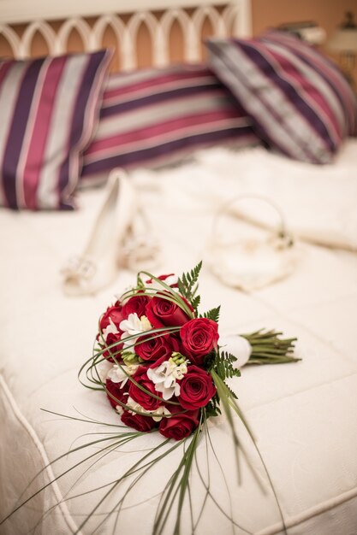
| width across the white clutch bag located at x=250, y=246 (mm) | 172 |
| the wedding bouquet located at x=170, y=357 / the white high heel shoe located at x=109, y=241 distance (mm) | 521 |
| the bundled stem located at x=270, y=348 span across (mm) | 48 |
